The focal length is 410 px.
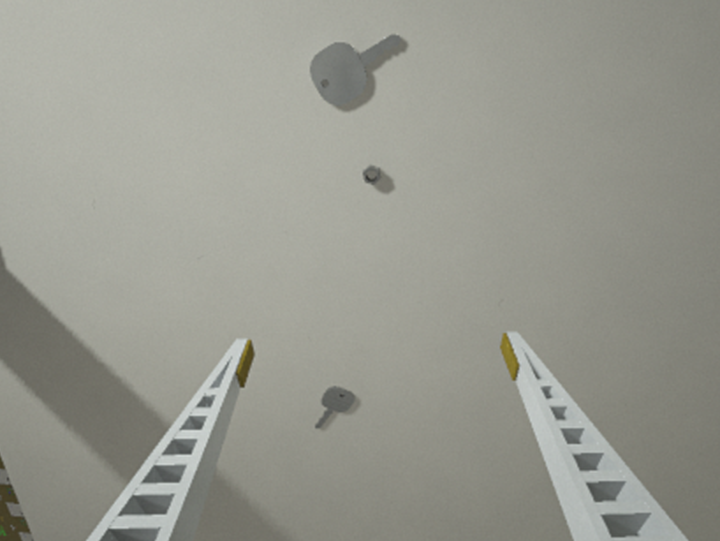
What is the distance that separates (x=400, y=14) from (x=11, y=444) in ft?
1.641

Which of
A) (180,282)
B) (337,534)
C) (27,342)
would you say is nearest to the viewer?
(180,282)

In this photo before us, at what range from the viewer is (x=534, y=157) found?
23.4 centimetres

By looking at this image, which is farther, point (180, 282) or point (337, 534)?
point (337, 534)

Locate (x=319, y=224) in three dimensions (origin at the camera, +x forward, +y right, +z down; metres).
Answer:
(0.264, -0.025, -0.029)

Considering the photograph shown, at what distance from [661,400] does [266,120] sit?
1.231ft

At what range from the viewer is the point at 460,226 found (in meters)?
0.259

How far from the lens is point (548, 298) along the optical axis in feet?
0.931

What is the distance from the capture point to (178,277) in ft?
0.957

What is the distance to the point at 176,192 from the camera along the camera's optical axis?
0.850ft

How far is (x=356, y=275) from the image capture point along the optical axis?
0.928 feet

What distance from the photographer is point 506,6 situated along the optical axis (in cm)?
19.9

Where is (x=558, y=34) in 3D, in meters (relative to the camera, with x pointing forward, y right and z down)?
(0.203, 0.099, -0.117)

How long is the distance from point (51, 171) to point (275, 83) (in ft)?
0.487

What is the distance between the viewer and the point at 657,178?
236 millimetres

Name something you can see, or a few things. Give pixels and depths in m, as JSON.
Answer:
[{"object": "key", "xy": [345, 69], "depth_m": 0.215}, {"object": "nut", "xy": [372, 180], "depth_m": 0.244}]

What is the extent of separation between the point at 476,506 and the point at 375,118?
40.9cm

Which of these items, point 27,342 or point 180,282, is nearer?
point 180,282
